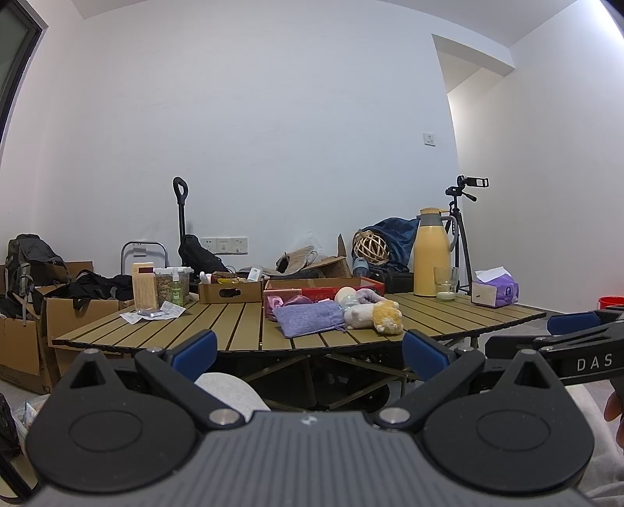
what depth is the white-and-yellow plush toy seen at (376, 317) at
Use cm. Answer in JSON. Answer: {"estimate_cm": 56.4}
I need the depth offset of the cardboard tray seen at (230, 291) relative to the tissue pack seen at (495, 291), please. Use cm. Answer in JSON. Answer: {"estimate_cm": 27.0}
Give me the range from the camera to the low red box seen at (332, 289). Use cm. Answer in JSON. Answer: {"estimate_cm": 78.3}
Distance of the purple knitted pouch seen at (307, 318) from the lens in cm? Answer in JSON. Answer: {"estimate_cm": 59.6}
